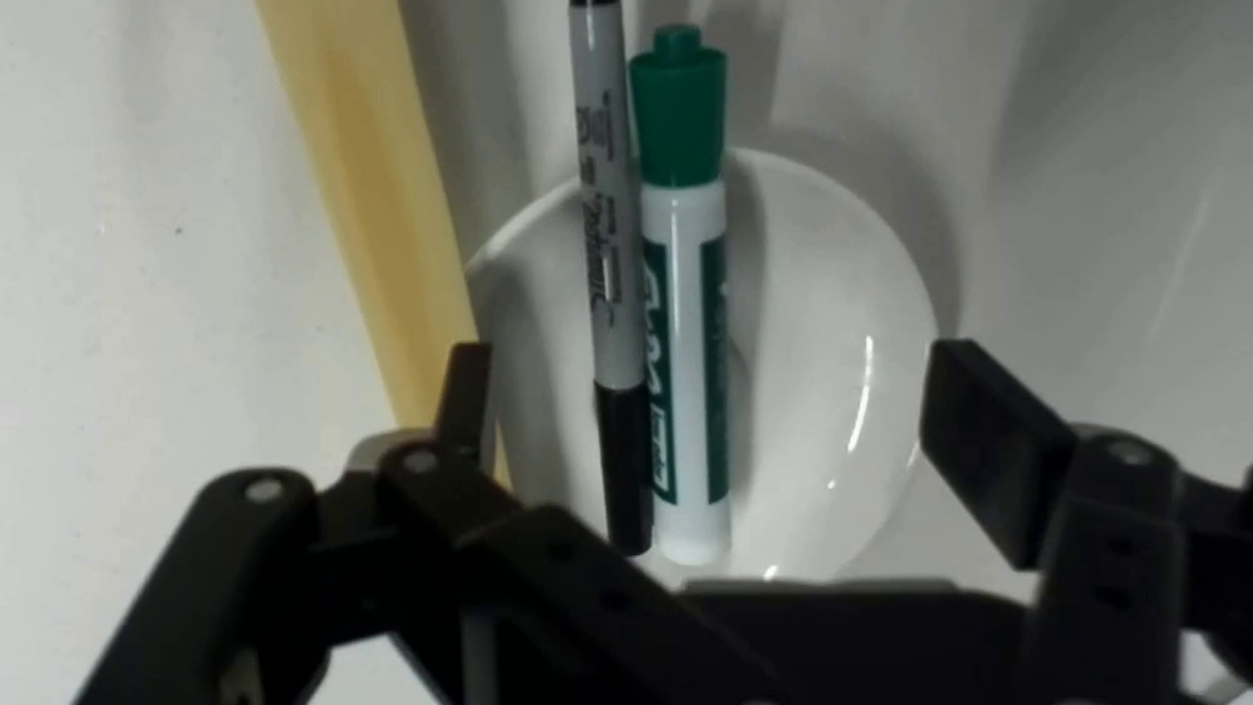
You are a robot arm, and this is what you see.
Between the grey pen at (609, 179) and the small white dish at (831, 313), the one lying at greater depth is the small white dish.
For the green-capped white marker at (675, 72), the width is 17 millimetres.
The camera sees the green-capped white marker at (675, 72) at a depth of 177 millimetres.
